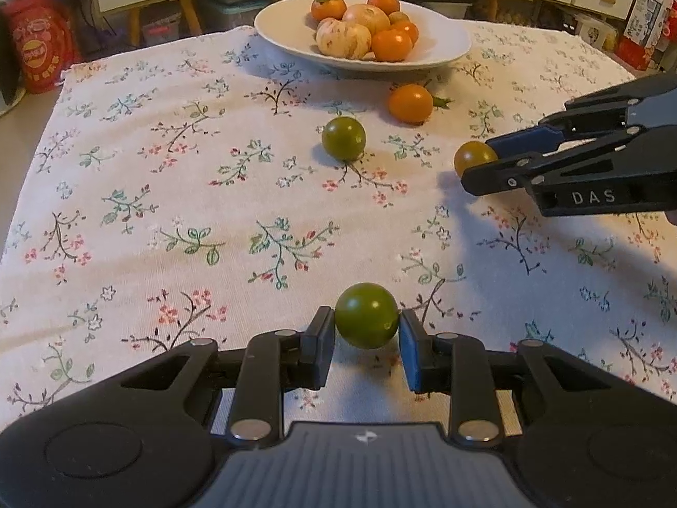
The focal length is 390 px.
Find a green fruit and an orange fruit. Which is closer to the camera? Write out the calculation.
Green fruit: at (367, 314), depth ≈ 14.3 cm
Orange fruit: at (410, 104), depth ≈ 28.5 cm
Compare the depths: 14.3 < 28.5
Closer to the camera: green fruit
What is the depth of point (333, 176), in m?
0.247
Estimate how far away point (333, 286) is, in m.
0.192
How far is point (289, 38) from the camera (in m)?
0.333
